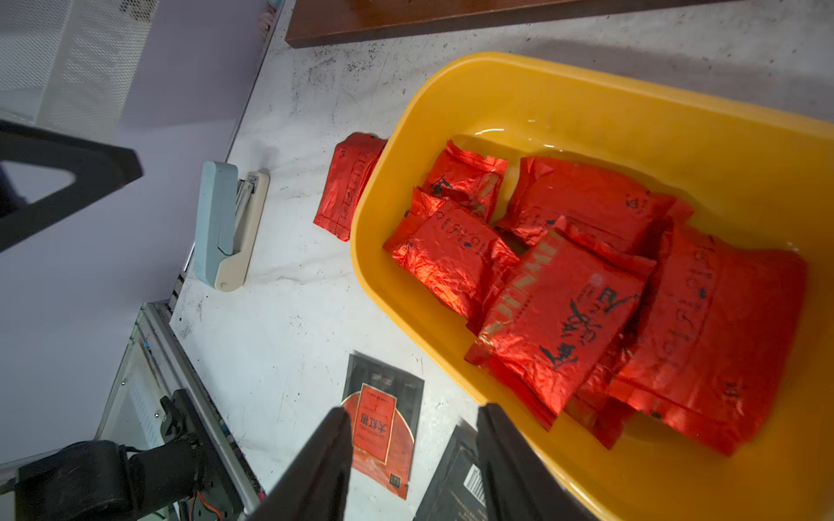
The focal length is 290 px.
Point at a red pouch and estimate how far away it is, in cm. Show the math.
Pixel: (357, 153)
Opposite edges: (327, 230), (365, 134)
Size in the image = √((365 − 327)² + (230 − 134)²) = 103 px
True size ≈ 10.3 cm
Distance from the camera = focal length × true size ÷ size in the image = 290 × 10.3 ÷ 103 = 29.0 cm
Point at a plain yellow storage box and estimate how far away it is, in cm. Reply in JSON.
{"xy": [745, 159], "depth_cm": 13.0}
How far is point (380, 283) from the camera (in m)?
0.206
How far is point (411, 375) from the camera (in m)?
0.247
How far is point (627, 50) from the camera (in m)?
0.198
